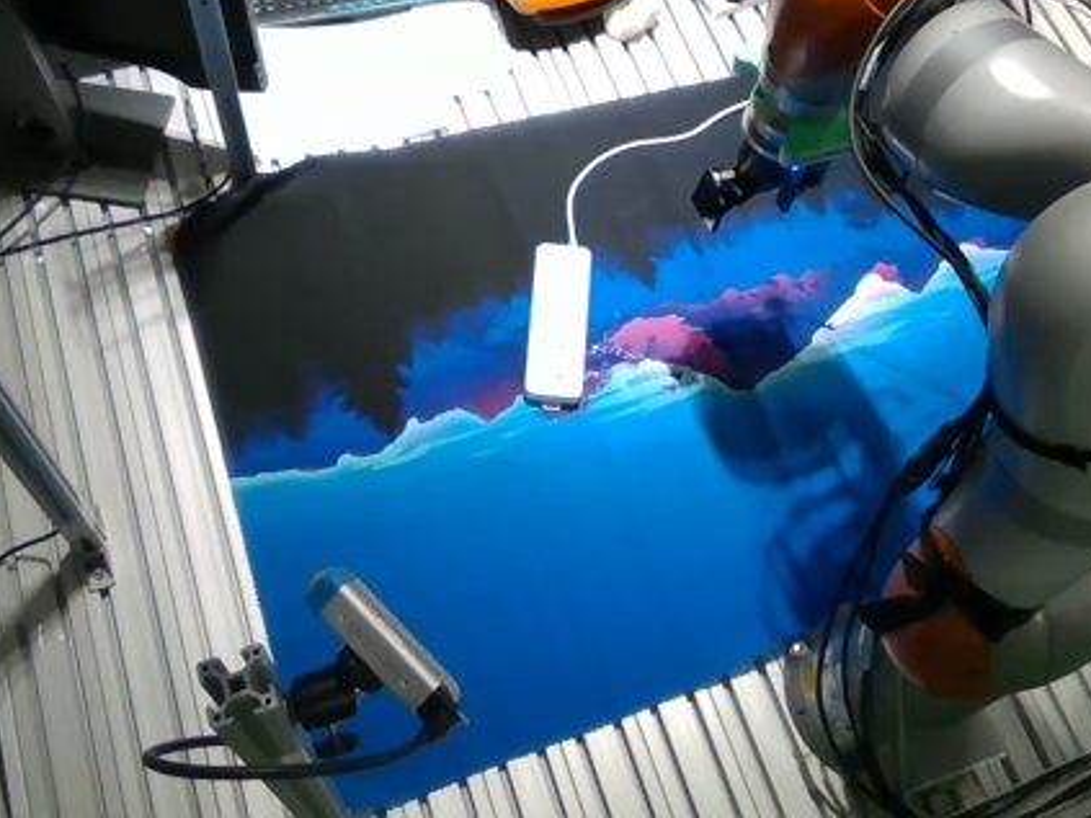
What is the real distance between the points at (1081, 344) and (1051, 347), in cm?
1.9
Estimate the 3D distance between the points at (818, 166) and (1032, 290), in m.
0.570
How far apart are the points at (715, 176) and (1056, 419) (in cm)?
54.3
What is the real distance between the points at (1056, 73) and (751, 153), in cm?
41.5
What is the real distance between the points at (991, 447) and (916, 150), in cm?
23.2
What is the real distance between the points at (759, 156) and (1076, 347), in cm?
53.5
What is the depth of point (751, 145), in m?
1.204
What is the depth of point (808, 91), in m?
1.075
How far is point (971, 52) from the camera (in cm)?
84.8
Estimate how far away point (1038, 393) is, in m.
0.765
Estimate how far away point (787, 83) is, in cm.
108.1
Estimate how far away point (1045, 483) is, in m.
0.843
